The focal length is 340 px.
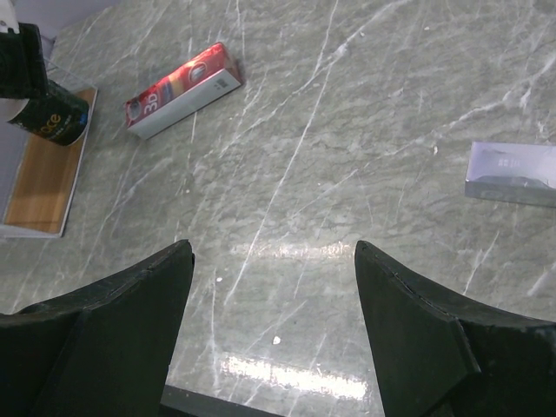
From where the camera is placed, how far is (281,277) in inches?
15.39

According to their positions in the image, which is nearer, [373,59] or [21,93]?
[373,59]

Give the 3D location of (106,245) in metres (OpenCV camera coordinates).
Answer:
(-0.285, 0.062, 0.543)

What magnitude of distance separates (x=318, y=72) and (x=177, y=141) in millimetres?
239

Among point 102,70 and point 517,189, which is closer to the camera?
point 517,189

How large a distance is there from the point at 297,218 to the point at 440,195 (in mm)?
155

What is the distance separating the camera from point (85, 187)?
610 millimetres

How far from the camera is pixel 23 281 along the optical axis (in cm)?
62.3

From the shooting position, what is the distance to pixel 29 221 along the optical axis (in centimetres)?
64.1

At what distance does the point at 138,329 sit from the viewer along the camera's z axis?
9.5 centimetres

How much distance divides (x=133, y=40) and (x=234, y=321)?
1.915ft

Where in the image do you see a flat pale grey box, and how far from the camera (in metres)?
(512, 172), 0.275 metres

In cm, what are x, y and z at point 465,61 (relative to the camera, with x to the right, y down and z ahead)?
(19.3, -15.6, 36.1)

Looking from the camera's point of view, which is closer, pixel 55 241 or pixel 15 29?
pixel 15 29

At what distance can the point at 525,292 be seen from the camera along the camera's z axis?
28.7cm

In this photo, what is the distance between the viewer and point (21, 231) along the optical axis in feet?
2.010

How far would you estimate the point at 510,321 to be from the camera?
63 mm

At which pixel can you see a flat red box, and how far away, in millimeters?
(182,88), 498 millimeters

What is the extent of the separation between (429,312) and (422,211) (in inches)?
11.39
